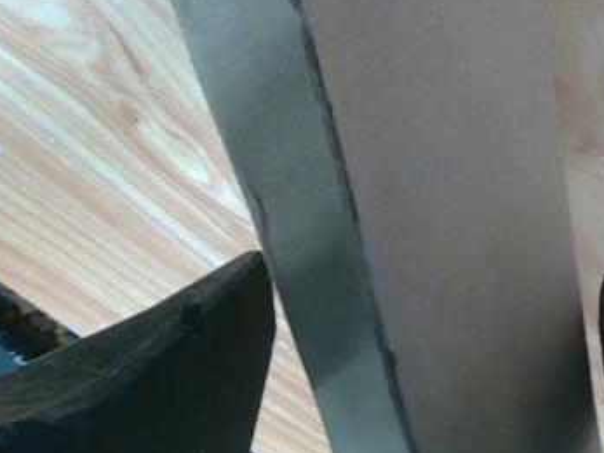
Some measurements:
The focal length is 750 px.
which is deeper point (512, 363) or point (37, 147)
Answer in a sentence. -> Between point (512, 363) and point (37, 147), the one lying at greater depth is point (37, 147).
distance from camera to point (472, 344)? Answer in a sentence. -> Point (472, 344) lies at roughly 12.5 cm from the camera.
Point (517, 189) to point (512, 363), how far? Answer in a sentence. -> Measured point to point, point (517, 189) and point (512, 363) are 3.1 cm apart.
How far is point (399, 391) from me, looking through this camera? Answer in a sentence. -> Looking through the camera, point (399, 391) is about 12.4 cm away.
Say the depth of point (517, 189). Answer in a sentence. -> The distance between the lens and point (517, 189) is 12.4 cm.
What distance separates point (204, 394) from the camera? Answer in a sentence. -> Along the camera's viewing axis, point (204, 394) is 11.4 cm out.
Given 5 cm, is point (378, 27) nearer the camera than that? -> No.
